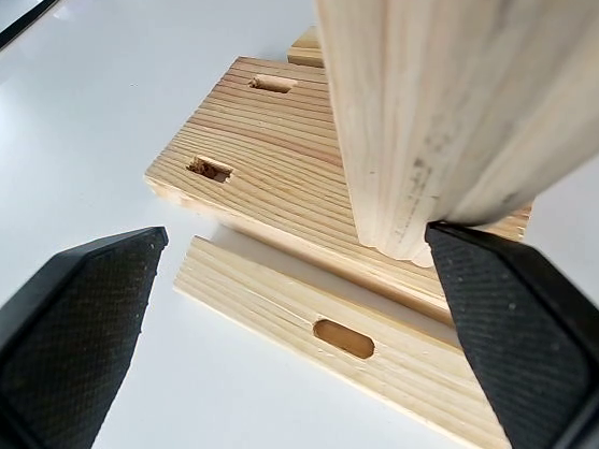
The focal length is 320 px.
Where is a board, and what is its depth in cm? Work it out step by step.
Location: (410, 368)
Opposite edges: (335, 374), (367, 309)
Span in pixels = √((367 - 335)² + (374 - 309)²) = 72 px
True span ≈ 3.1 cm
Distance = focal length × true span / span in pixels = 320 × 3.1 / 72 = 13.8 cm
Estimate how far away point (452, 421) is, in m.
0.124
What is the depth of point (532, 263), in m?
0.062
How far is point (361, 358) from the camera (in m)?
0.142
